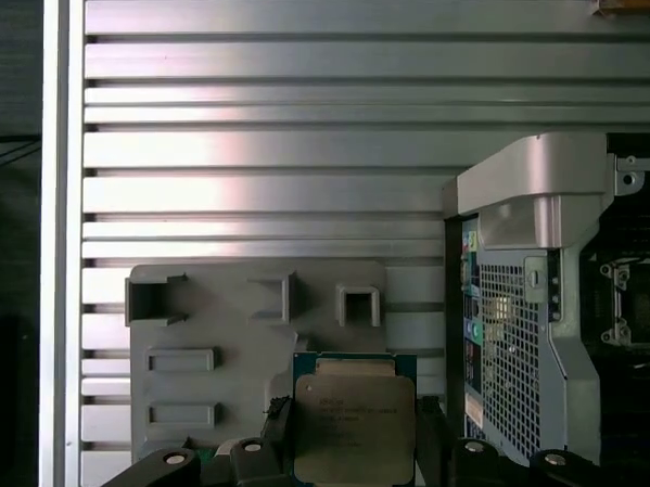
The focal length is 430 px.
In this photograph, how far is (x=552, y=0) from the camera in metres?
0.38

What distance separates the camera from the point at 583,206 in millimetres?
207

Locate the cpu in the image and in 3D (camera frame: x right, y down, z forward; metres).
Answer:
(354, 428), at (0.010, 0.065, 0.150)

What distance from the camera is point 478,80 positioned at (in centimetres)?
37.8

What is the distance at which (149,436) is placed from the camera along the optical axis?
36.2 centimetres

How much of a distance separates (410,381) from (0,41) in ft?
5.21

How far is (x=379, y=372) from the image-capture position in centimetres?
15.4

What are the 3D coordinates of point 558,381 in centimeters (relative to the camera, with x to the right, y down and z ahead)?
(11.4, 6.7, 20.8)

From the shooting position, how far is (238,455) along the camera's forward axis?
0.344ft

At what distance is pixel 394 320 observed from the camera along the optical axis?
1.223 ft

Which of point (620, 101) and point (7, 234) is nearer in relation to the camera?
point (620, 101)

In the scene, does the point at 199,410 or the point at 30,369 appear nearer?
the point at 199,410

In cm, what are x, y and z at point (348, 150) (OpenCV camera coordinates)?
(2.1, -8.2, 37.7)

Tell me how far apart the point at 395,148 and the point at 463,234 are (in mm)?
96

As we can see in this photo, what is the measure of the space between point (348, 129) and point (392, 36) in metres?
0.09

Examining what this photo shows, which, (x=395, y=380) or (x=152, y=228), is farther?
(x=152, y=228)

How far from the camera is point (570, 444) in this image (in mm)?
202

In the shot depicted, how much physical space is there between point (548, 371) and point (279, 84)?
0.997ft
